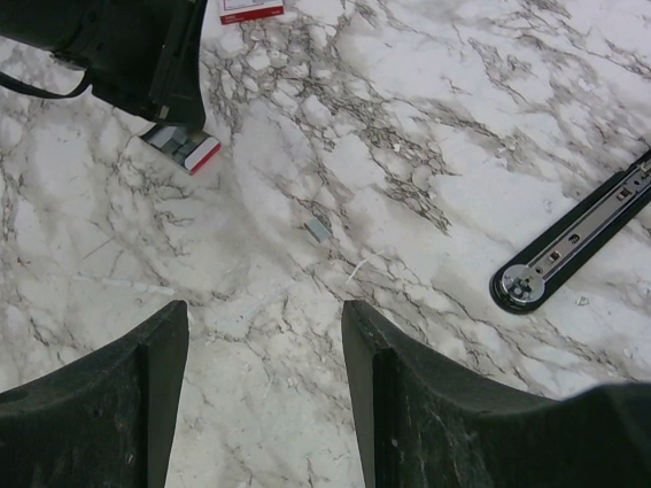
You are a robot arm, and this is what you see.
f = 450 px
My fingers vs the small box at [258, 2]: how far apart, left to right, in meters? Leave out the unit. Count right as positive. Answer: -0.015
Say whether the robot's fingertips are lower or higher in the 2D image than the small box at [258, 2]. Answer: lower
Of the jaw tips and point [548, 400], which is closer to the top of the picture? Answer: the jaw tips
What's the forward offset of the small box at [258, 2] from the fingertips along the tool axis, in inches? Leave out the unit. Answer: 17.0
